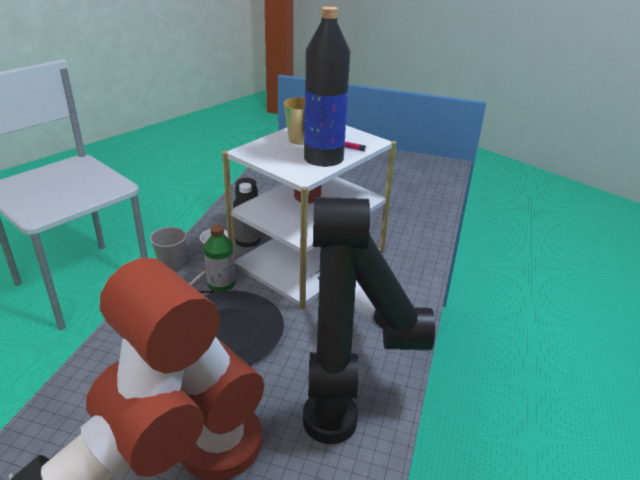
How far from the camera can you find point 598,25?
9.580 ft

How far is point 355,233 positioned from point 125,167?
2747mm

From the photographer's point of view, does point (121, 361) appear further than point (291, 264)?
No

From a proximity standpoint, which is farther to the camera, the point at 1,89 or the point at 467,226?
the point at 467,226

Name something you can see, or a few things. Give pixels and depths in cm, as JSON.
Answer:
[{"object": "bottle", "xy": [326, 92], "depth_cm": 112.7}]

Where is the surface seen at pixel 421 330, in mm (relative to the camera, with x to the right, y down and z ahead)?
(175, 156, 985)

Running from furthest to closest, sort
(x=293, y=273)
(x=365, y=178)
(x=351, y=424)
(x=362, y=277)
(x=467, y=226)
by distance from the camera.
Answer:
1. (x=467, y=226)
2. (x=365, y=178)
3. (x=293, y=273)
4. (x=351, y=424)
5. (x=362, y=277)

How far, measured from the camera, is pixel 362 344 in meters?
1.21

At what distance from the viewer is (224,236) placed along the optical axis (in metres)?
1.30

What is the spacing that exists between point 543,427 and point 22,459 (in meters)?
1.53

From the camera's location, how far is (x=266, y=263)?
142.5cm

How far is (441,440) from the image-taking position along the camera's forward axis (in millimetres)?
1800

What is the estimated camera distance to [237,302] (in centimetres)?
130.1

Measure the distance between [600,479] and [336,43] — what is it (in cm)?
148.5

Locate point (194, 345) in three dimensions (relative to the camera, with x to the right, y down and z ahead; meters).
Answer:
(-0.165, 0.138, 0.750)

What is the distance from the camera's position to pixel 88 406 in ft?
2.52

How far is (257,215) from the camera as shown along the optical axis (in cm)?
132.9

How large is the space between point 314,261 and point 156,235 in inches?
15.47
